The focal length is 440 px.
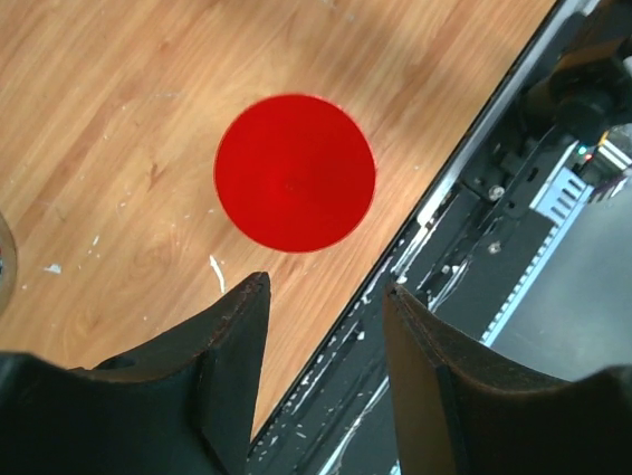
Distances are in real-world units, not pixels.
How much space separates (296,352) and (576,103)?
11.58 inches

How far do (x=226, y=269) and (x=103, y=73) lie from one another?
0.20 meters

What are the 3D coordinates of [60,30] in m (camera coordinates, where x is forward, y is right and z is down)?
(0.369, -0.216, -0.175)

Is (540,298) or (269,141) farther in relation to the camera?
(540,298)

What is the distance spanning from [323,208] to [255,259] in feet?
0.58

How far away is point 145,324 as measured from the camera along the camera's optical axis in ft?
1.25

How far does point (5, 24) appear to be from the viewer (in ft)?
1.20

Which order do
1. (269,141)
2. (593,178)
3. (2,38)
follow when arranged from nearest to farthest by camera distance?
(269,141) < (2,38) < (593,178)

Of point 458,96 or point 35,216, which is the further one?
point 458,96

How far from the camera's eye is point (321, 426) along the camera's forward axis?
0.40 m

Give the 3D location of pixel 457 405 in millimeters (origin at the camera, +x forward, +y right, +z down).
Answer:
(66, 21, 25)

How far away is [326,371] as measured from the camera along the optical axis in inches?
15.66

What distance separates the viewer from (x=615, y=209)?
418 mm

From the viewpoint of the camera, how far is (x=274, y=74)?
38.6 centimetres

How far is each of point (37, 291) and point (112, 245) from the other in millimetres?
73

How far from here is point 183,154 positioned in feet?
1.25

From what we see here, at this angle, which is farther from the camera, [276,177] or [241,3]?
[241,3]

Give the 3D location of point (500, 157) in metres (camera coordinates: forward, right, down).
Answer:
(0.399, 0.172, -0.075)

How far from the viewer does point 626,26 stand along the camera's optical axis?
25.8cm

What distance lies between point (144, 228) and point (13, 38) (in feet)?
0.63

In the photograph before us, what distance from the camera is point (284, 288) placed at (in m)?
0.39

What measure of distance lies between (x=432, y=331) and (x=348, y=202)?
13.4 centimetres

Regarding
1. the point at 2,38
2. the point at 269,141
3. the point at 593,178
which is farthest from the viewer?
the point at 593,178
